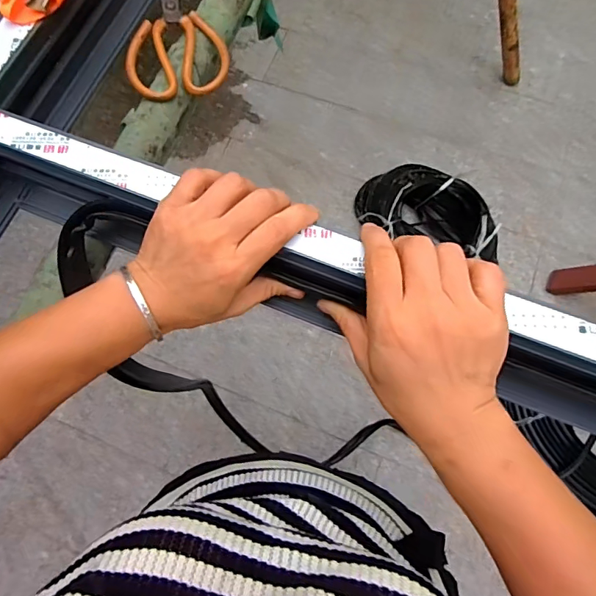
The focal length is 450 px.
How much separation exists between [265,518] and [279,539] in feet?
0.212

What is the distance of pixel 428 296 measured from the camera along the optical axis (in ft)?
0.937

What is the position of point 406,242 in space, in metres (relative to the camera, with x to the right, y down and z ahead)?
(0.067, -0.035, 0.295)

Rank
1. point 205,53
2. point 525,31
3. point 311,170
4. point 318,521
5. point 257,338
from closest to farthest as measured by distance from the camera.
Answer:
1. point 318,521
2. point 205,53
3. point 257,338
4. point 311,170
5. point 525,31

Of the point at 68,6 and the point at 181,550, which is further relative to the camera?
the point at 68,6

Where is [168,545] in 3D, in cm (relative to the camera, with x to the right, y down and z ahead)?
(-7.9, 14.9, 26.7)

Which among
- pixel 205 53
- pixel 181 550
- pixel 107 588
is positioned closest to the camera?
pixel 107 588

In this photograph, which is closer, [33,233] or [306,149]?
[33,233]

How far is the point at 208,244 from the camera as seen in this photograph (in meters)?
0.293

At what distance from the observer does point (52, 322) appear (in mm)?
294

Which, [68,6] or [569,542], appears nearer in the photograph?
[569,542]

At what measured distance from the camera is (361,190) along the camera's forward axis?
1.578m

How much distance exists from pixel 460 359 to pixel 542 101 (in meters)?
1.901

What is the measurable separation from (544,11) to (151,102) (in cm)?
229.8

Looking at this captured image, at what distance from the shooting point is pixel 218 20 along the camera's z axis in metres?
0.475

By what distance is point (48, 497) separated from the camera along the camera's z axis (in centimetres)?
124.6

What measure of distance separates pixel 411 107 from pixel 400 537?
170.7cm

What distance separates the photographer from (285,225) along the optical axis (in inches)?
11.66

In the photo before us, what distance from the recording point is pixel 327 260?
314mm

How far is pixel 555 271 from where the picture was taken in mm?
1571

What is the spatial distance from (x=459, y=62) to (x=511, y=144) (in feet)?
1.325

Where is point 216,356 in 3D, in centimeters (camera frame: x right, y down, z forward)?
(-27.1, 18.7, 143.7)

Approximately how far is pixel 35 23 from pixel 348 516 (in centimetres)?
50.7
